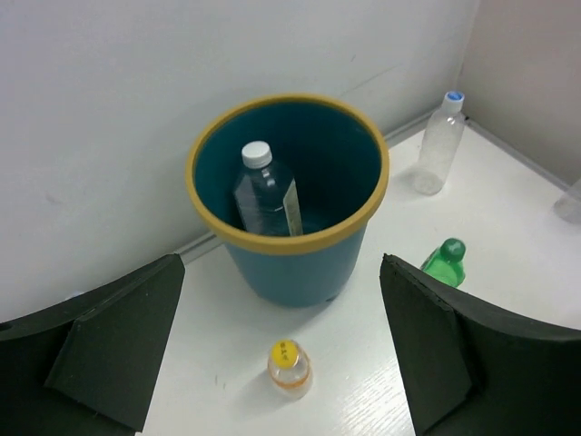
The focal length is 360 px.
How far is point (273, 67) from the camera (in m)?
0.576
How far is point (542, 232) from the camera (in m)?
0.658
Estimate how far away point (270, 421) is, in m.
0.513
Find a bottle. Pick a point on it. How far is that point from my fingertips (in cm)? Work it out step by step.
Where the fingertips would meet: at (277, 262), depth ~ 14.9 cm
Bottle: at (442, 135), depth ~ 61.5 cm
Forward = object depth - fingertip depth = 61.5 - 14.9 = 46.6 cm
Right of the fingertips ~ 26.5 cm
Down from the fingertips ~ -16.2 cm
Total distance = sqrt(forward**2 + right**2 + down**2) = sqrt(46.6**2 + 26.5**2 + (-16.2)**2) = 56.0 cm
